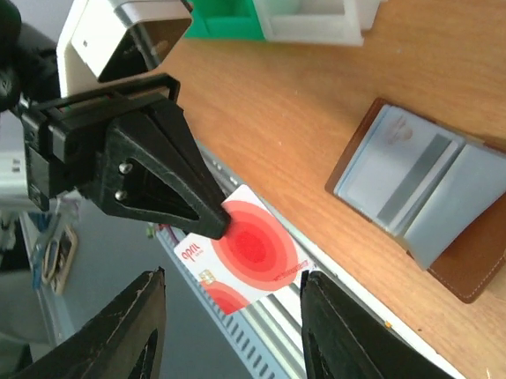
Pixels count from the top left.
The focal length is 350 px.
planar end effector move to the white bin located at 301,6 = 80 mm to the right, 63 mm up
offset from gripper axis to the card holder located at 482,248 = 174 mm to the right, 85 mm down
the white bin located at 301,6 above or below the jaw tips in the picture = above
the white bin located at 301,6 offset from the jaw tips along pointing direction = 378 mm
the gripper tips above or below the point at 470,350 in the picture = above
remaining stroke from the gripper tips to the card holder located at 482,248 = 120 mm
